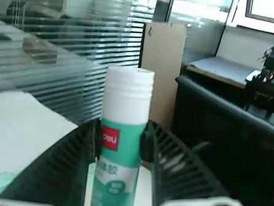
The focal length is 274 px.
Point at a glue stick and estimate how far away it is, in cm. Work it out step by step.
Position in the image: (123, 137)
Edges: (101, 146), (139, 151)
Apparent span = √((139 - 101)² + (151 - 146)²) = 38 px
True span ≈ 1.8 cm
Depth = focal length × true span / apparent span = 274 × 1.8 / 38 = 13.0 cm
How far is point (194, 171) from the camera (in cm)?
9.7
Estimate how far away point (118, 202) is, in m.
0.13
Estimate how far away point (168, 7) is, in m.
1.27
